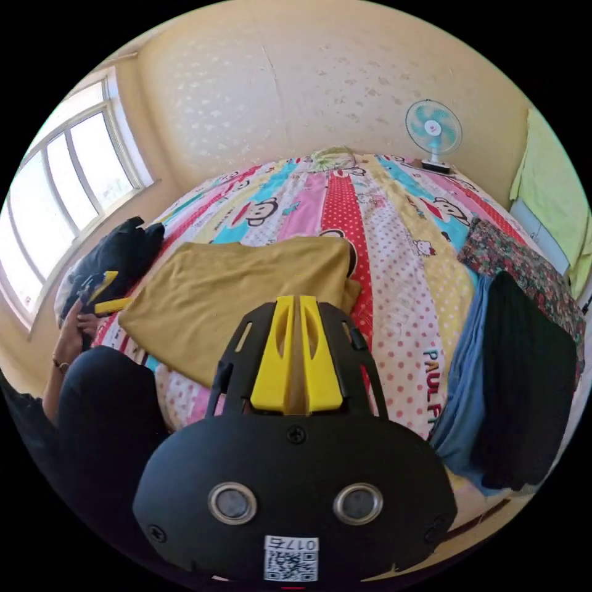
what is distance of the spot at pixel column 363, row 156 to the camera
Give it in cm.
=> 89.4 cm
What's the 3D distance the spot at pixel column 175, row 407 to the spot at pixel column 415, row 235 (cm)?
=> 55.6 cm
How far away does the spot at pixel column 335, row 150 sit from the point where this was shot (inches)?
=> 32.8 in
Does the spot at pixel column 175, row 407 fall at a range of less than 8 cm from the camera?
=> nope
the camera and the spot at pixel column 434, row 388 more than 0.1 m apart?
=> yep
